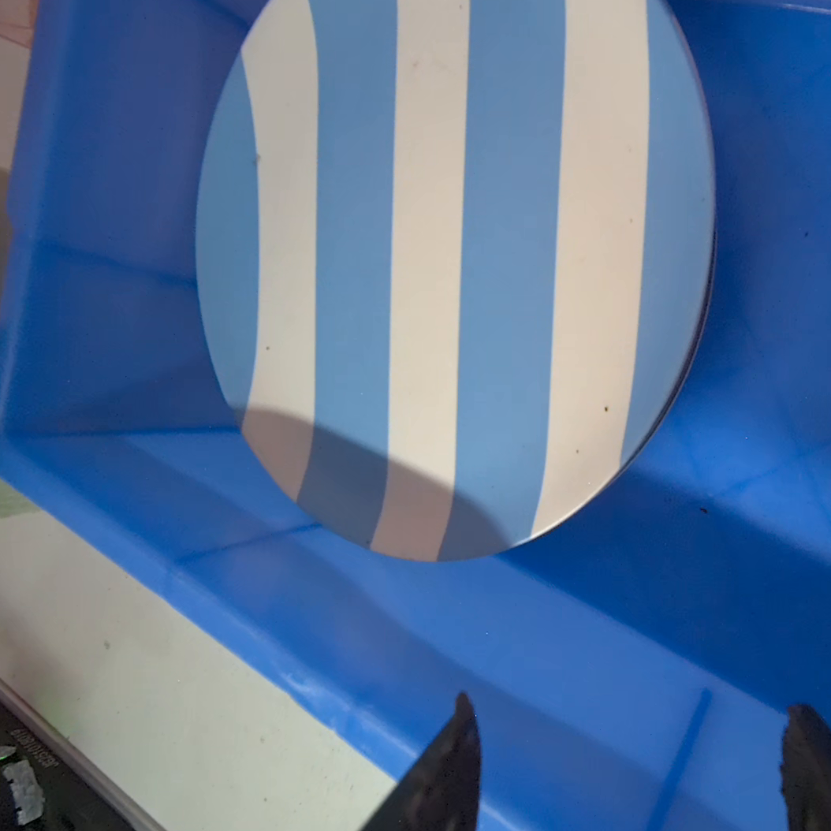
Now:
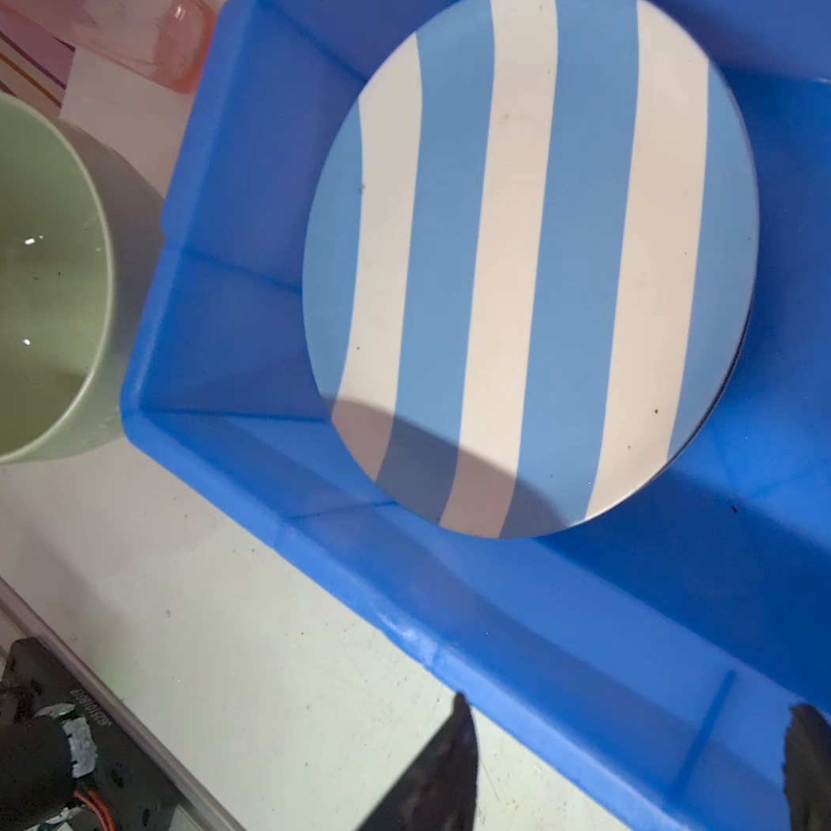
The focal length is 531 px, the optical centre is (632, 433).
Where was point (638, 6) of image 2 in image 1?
out of view
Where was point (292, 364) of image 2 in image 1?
[199, 369]
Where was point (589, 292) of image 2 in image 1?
[522, 272]
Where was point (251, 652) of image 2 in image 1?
[195, 681]
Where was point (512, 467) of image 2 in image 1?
[449, 479]
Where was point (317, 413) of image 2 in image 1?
[228, 423]
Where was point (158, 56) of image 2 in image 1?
[30, 17]
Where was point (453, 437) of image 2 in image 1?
[381, 446]
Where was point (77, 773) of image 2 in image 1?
[23, 819]
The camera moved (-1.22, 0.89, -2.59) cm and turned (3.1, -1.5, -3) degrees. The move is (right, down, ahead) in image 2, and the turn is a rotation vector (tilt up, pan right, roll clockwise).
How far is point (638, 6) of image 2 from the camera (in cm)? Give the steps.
Same point in image 1: out of view, so can't triangulate
Depth ≈ 18.9 cm
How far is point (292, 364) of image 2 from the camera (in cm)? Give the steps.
Same point in image 1: (199, 369)
Lens distortion: small
With the camera's turn undone = (199, 369) rotated by (-3.1, 1.5, 3) degrees = (227, 377)
Disparity in x = 227 - 292 = -65 px
Pixels from centre = 227 - 632 = -405 px
Depth = (focal length · move right - pixels from centre · move ahead) / disparity = (531 · (-1.22) - (-405) · (-2.59)) / (-65) = (-647.82 - 1048.95) / (-65) = -1696.77 / (-65) = 26.1 cm
